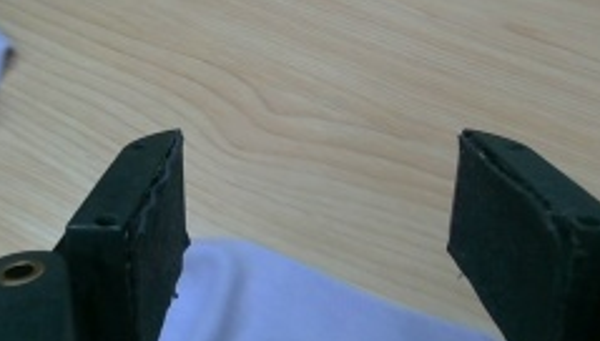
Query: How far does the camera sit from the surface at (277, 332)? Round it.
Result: ~18 centimetres
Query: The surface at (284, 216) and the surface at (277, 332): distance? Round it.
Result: ~5 centimetres
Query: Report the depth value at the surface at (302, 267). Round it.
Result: ~19 centimetres
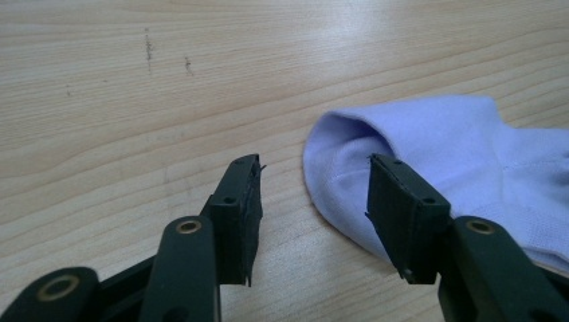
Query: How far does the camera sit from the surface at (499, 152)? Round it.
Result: ~14 centimetres
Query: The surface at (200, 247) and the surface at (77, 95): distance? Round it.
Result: ~14 centimetres
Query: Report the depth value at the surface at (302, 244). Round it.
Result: ~12 centimetres
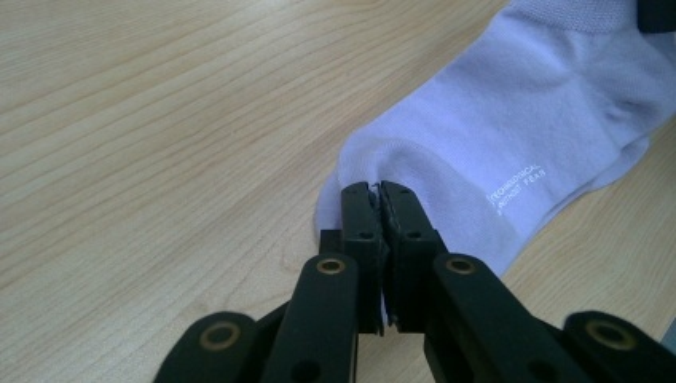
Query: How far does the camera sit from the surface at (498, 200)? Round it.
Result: ~15 centimetres
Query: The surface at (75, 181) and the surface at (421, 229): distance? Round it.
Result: ~15 centimetres
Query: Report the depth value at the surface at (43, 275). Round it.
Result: ~13 centimetres
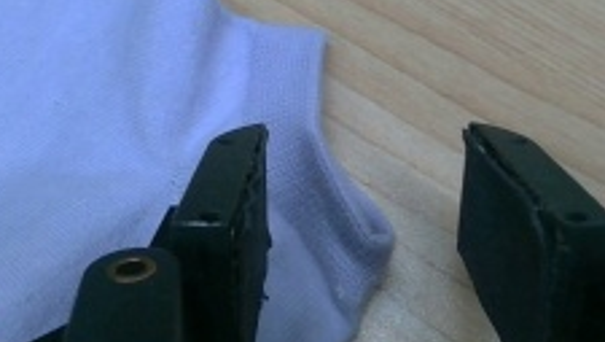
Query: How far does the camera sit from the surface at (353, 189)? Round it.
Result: ~11 centimetres
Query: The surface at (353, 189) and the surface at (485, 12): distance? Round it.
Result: ~6 centimetres
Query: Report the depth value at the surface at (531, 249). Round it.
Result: ~7 centimetres
